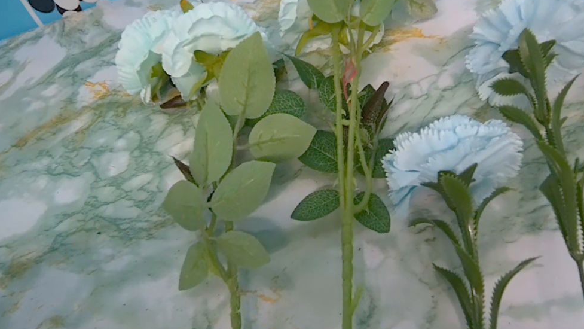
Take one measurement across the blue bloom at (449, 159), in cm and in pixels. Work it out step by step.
Actual size ~ 6.9 cm
Edge pixels: (384, 166), (521, 152)
Size in pixels = sqrt((521 - 384)**2 + (166 - 152)**2) = 138 px
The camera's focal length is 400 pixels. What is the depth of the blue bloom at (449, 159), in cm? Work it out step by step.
Depth = focal length * actual size / size in pixels = 400 * 6.9 / 138 = 20.0 cm
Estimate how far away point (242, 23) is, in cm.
28.1
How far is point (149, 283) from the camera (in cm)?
25.7
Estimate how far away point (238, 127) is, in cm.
25.3
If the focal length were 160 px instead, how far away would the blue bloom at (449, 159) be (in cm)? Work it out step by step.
Depth = focal length * actual size / size in pixels = 160 * 6.9 / 138 = 8.0 cm
